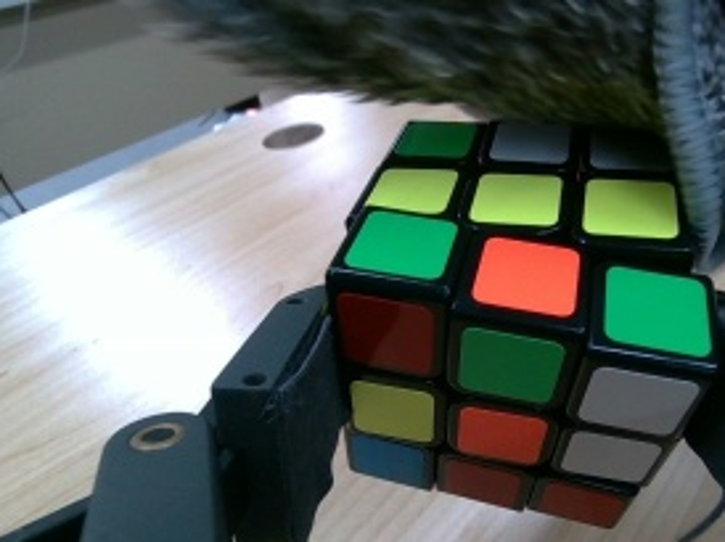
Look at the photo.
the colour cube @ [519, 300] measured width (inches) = 2.2
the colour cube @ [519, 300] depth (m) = 0.083
